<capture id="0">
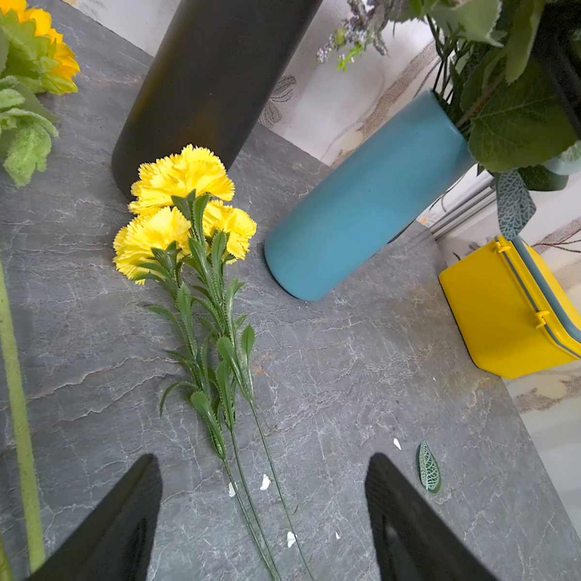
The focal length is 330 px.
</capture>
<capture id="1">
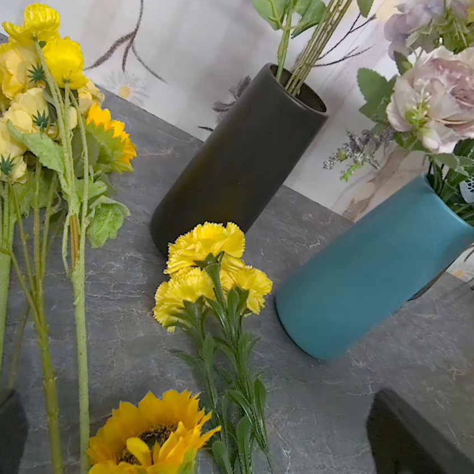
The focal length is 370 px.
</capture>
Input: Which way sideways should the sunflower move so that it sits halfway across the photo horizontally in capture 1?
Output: right
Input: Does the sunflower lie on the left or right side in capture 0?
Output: left
